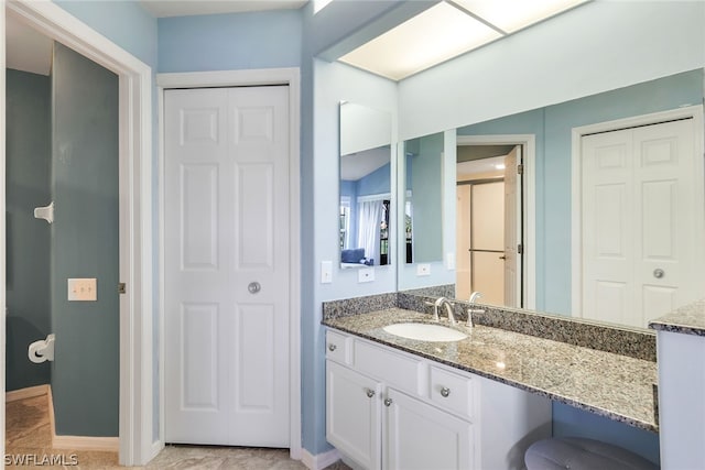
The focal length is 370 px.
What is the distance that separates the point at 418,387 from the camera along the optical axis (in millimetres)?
1493

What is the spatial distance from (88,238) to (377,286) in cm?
172

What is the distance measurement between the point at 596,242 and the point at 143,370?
7.61ft

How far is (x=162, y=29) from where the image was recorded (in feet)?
7.17

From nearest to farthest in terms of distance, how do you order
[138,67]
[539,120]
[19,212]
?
[539,120]
[138,67]
[19,212]

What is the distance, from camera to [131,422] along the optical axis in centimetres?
205

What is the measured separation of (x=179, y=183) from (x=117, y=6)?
36.3 inches

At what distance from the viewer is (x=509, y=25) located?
5.78 ft

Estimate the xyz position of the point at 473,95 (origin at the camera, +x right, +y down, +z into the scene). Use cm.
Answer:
(64, -74, 197)

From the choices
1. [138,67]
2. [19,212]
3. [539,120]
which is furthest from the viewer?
[19,212]

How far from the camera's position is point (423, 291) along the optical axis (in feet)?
7.30

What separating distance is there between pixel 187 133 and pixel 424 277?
5.41 feet

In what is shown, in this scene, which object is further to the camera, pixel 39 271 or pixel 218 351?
pixel 39 271

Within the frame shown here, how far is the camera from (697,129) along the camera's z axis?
1.26 metres

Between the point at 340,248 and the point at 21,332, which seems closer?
the point at 340,248

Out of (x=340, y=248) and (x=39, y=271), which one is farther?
(x=39, y=271)

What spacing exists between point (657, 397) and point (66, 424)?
9.39ft

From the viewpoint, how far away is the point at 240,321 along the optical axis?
7.18ft

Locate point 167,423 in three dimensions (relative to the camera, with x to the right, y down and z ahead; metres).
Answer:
(-1.10, 1.12, 2.23)

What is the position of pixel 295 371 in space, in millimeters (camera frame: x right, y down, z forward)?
(-324, 779, 2131)

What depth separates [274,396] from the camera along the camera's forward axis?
7.14 ft

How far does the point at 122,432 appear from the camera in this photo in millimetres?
2059

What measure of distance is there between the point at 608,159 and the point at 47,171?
3.81 meters
